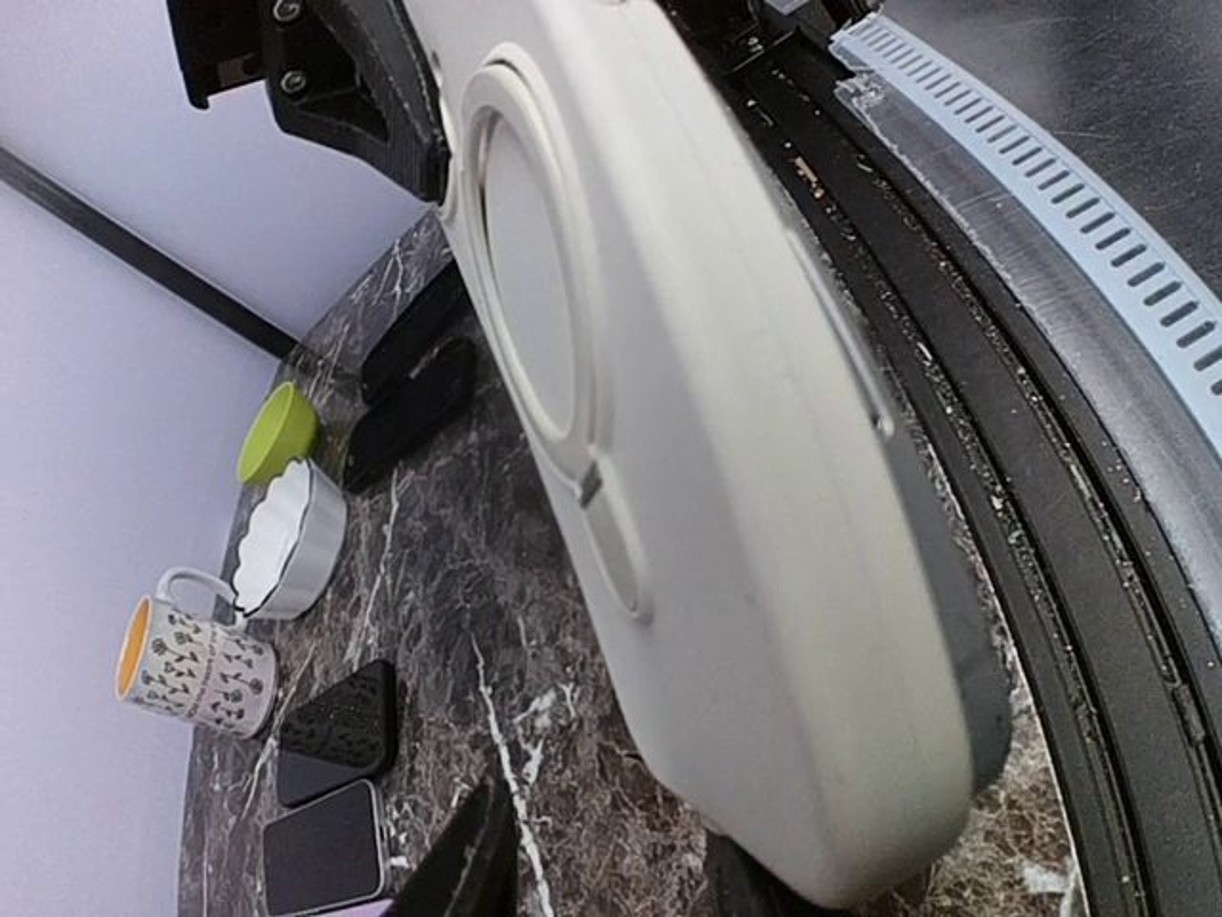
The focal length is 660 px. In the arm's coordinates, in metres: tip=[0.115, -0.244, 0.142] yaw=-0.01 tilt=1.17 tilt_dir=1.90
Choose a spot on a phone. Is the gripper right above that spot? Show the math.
Phone: pixel (340, 736)
Going straight down, the gripper lands at: (867, 818)
Error right in the picture ≈ -0.306 m
Error up in the picture ≈ 0.067 m
Picture right, in the arm's axes = (cos(yaw), sin(yaw)) = (cos(-0.01), sin(-0.01)) = (1.000, -0.010)
Picture up, in the arm's axes = (-sin(yaw), cos(yaw)) = (0.010, 1.000)
Move = error right * picture right + error up * picture up = -0.306 * (1.000, -0.010) + 0.067 * (0.010, 1.000) = (-0.305, 0.070) m
Target = tip + move = (0.115, -0.244) + (-0.305, 0.070) = (-0.190, -0.174) m
Distance to move = sqrt((-0.305)^2 + 0.070^2) = 0.313 m
Lined up (within 0.02 m)? 0.313 >= 0.02, so no
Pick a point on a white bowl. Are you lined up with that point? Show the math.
White bowl: pixel (308, 549)
Going straight down, the gripper lands at: (867, 818)
Error right in the picture ≈ -0.348 m
Error up in the picture ≈ 0.203 m
Picture right, in the arm's axes = (cos(yaw), sin(yaw)) = (cos(-0.01), sin(-0.01)) = (1.000, -0.010)
Picture up, in the arm's axes = (-sin(yaw), cos(yaw)) = (0.010, 1.000)
Move = error right * picture right + error up * picture up = -0.348 * (1.000, -0.010) + 0.203 * (0.010, 1.000) = (-0.346, 0.206) m
Target = tip + move = (0.115, -0.244) + (-0.346, 0.206) = (-0.231, -0.038) m
Distance to move = sqrt((-0.346)^2 + 0.206^2) = 0.403 m
Lined up (within 0.02 m)? 0.403 >= 0.02, so no
